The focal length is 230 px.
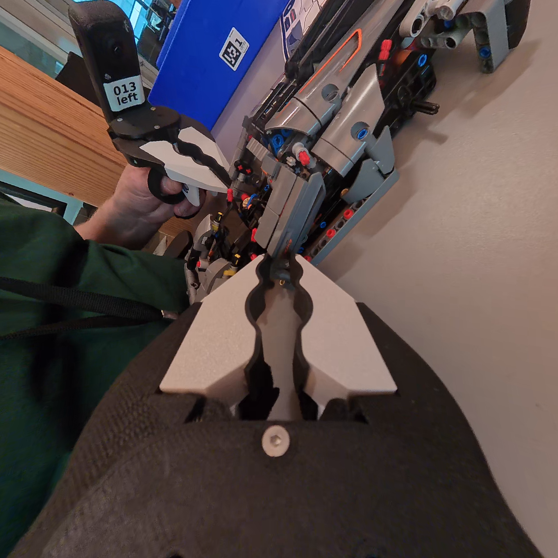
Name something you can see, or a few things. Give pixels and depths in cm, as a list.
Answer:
- green sleeve [116, 268]: 23.6 cm
- blue box [205, 60]: 35.6 cm
- lego model [329, 126]: 11.9 cm

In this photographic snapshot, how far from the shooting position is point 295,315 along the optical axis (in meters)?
0.17

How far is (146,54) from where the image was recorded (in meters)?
4.42

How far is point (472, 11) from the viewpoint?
0.318 ft

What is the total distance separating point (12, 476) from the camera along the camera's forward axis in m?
0.13

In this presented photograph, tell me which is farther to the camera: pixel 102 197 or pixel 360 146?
pixel 102 197

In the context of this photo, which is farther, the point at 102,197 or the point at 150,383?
the point at 102,197

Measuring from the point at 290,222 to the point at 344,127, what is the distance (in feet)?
0.17

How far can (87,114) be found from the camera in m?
0.54

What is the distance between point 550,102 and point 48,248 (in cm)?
34.1

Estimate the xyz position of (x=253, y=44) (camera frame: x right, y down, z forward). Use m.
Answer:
(-0.039, -0.359, 0.359)

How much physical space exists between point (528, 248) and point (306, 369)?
3.94 inches

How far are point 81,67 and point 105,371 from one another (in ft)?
4.67

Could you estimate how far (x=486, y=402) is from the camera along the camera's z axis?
0.291 ft

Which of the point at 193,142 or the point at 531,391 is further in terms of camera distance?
the point at 193,142

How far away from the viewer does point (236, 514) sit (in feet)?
0.13

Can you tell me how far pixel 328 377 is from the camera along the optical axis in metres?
0.07

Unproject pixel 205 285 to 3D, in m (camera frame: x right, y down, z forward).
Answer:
(-0.059, 0.005, 0.188)
